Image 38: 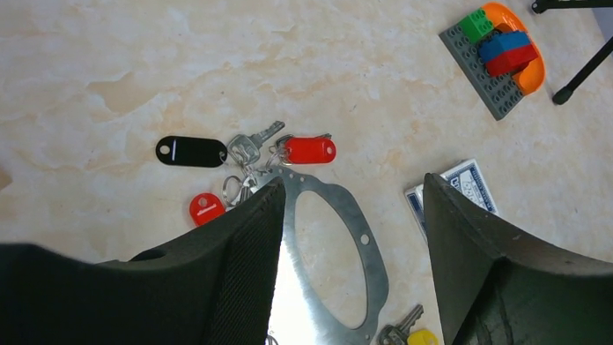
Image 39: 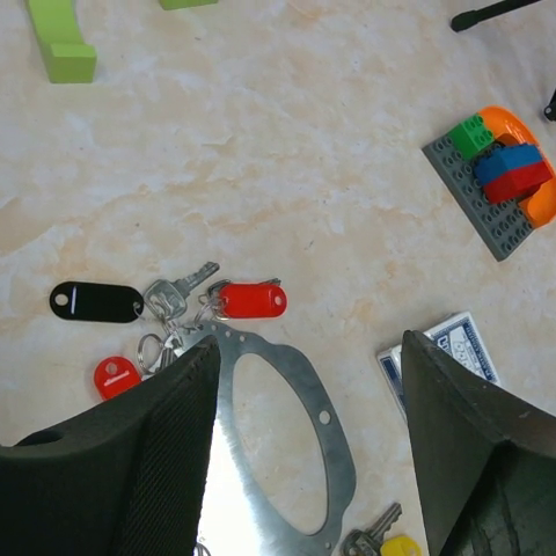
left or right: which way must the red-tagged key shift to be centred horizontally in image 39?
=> Right.
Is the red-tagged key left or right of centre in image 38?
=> Left.
